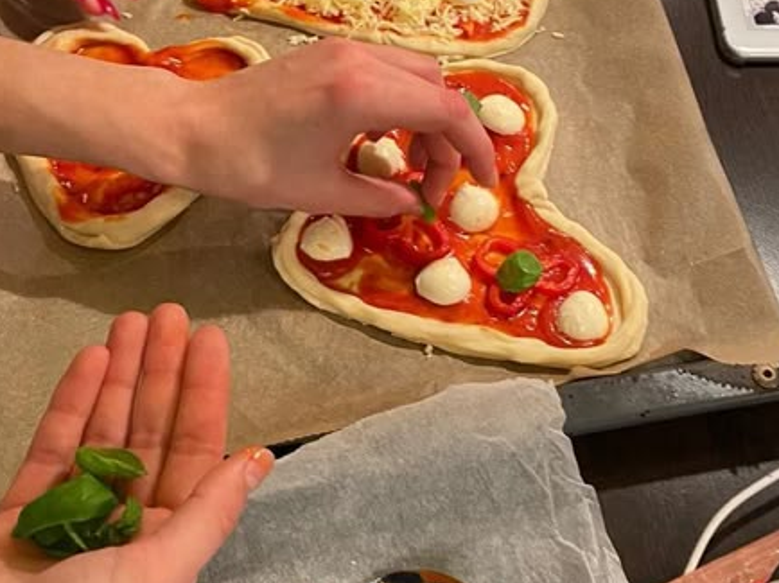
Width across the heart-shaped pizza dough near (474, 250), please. Around 164 mm, I'd say.
